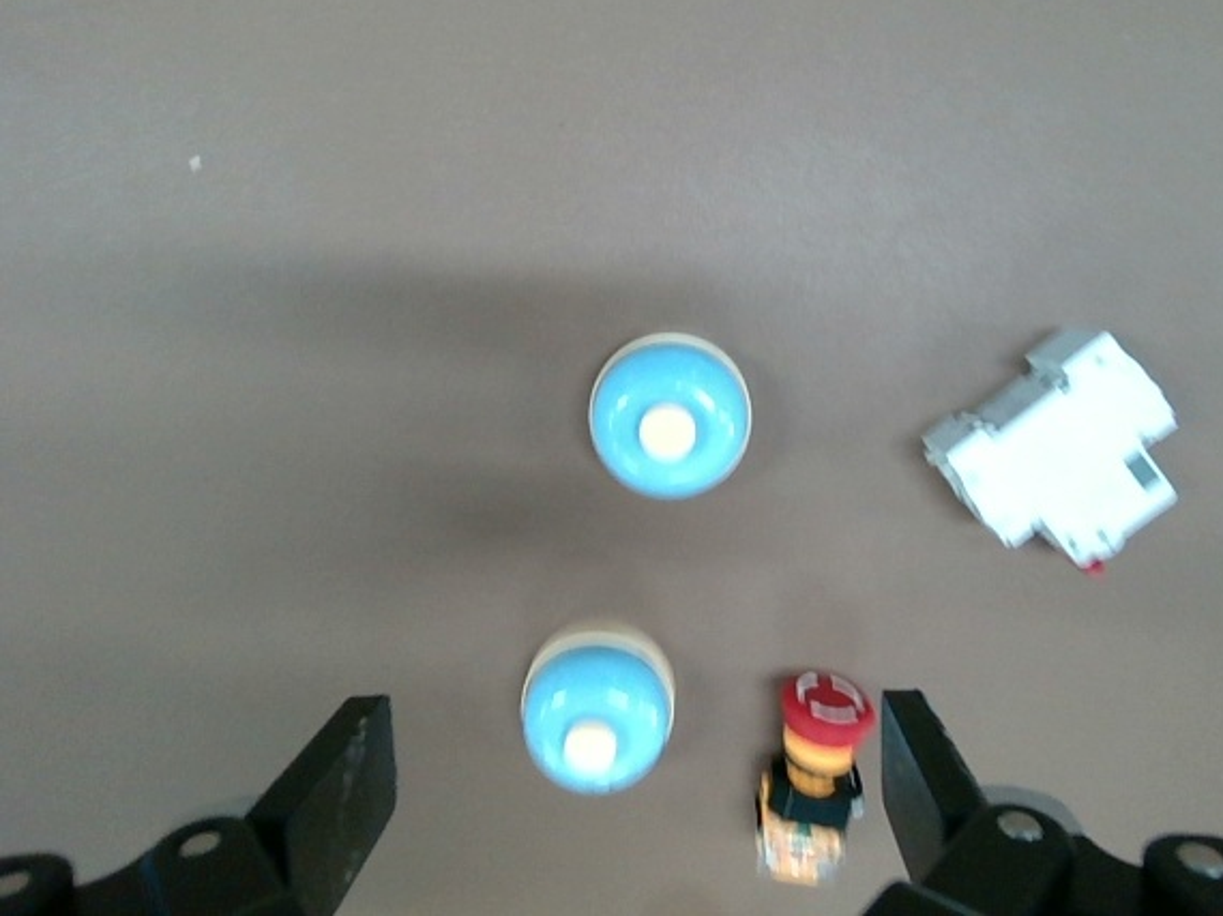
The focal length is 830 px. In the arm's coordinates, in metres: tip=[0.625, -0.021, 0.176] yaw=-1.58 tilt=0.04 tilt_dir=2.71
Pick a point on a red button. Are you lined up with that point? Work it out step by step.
Red button: pixel (827, 711)
Spot straight below the gripper: (665, 502)
Error right in the image: about 0.062 m
Error up in the image: about -0.084 m
Image right, in the arm's axes = (cos(yaw), sin(yaw)) = (cos(-1.58), sin(-1.58)) = (-0.009, -1.000)
Image up, in the arm's axes = (-sin(yaw), cos(yaw)) = (1.000, -0.009)
Move = error right * image right + error up * image up = 0.062 * (-0.009, -1.000) + (-0.084) * (1.000, -0.009) = (-0.085, -0.061) m
Target = tip + move = (0.625, -0.021) + (-0.085, -0.061) = (0.540, -0.082) m
Length of the move = sqrt((-0.085)^2 + (-0.061)^2) = 0.105 m
Lined up (within 0.02 m)? 0.105 >= 0.02, so no
